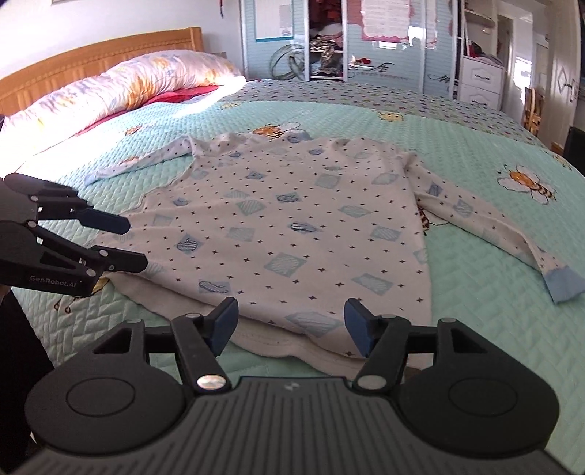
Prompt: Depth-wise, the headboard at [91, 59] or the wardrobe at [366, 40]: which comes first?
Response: The headboard, by the look of it.

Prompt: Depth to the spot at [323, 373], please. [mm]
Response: 157 millimeters.

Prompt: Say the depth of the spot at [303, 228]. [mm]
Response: Around 275 millimeters.

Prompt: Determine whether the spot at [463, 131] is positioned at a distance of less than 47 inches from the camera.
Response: Yes.

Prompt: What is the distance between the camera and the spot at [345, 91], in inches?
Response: 44.9 inches or so.

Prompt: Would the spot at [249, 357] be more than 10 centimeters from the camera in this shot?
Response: Yes.

